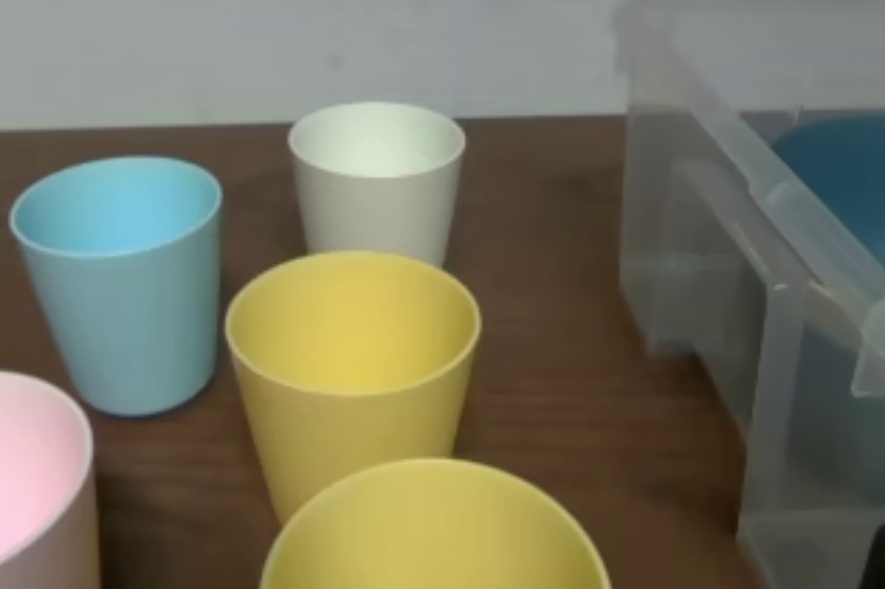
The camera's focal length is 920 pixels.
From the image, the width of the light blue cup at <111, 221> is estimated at 6.6 cm.
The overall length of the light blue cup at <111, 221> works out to 9.9 cm.
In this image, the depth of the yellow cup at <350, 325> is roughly 31.8 cm.
